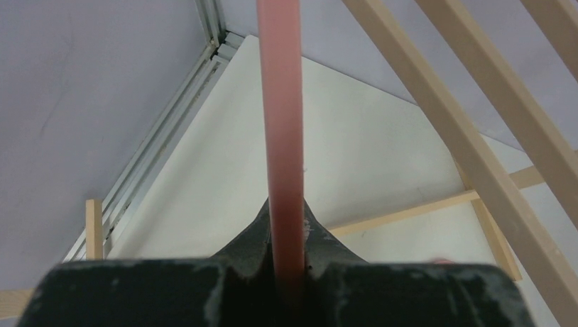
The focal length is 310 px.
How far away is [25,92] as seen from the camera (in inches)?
12.36

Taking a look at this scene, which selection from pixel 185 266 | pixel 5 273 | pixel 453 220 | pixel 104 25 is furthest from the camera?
pixel 453 220

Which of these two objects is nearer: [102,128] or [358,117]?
[102,128]

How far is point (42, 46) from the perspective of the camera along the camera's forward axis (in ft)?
1.013

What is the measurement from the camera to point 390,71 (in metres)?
0.512

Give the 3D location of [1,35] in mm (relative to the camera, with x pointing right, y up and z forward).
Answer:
(-256, 114, 273)

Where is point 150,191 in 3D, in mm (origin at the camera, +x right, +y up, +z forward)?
(-215, -43, 478)

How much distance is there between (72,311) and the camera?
31 millimetres

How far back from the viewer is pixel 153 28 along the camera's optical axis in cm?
44.5

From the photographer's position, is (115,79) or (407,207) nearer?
(115,79)

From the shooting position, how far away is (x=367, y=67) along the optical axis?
52.6cm

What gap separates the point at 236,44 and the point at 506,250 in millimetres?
575

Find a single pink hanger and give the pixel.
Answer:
[280,119]

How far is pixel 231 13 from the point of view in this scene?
0.551 metres

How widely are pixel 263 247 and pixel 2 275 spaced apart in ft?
1.583

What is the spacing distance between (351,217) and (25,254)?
1.494ft

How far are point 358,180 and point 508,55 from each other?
26.4 cm

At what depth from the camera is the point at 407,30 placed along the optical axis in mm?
428
